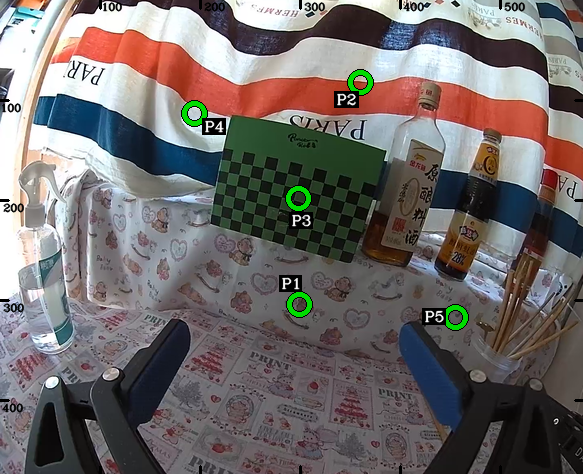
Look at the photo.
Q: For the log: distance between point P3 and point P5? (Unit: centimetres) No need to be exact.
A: 28 centimeters.
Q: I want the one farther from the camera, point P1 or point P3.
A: Point P1.
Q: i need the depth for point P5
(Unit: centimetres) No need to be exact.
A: 29 centimeters.
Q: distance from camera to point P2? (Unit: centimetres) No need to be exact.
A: 32 centimeters.
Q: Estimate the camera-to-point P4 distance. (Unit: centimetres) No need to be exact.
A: 31 centimeters.
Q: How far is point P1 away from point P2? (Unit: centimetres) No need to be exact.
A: 35 centimeters.
